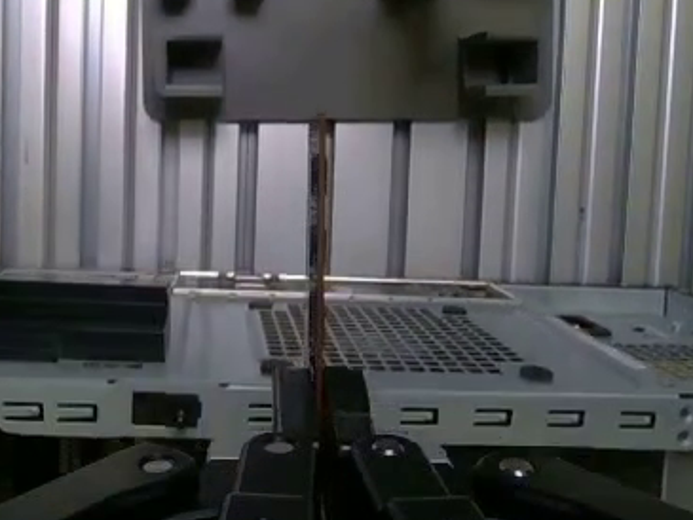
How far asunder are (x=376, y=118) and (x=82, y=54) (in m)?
0.149

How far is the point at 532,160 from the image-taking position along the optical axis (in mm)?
398

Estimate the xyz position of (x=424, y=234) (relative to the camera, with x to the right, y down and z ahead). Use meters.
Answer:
(0.039, -0.014, 0.394)

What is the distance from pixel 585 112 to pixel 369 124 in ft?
0.373

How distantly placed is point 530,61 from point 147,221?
0.652 ft

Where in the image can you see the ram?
[318,230]

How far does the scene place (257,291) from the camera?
1.099ft

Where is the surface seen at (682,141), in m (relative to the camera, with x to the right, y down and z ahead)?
(0.175, -0.063, 0.410)

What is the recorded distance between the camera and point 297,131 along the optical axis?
0.374m

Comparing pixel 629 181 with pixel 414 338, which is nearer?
pixel 414 338

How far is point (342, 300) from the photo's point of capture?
0.336 metres

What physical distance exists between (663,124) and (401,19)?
0.150 meters

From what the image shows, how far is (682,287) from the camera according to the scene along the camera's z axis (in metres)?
0.422

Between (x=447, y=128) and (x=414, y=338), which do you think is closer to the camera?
(x=414, y=338)

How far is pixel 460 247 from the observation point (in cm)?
39.8

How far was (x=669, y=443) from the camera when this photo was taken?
0.242 meters

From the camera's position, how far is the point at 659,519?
107 mm

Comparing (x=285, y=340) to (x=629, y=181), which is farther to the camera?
(x=629, y=181)
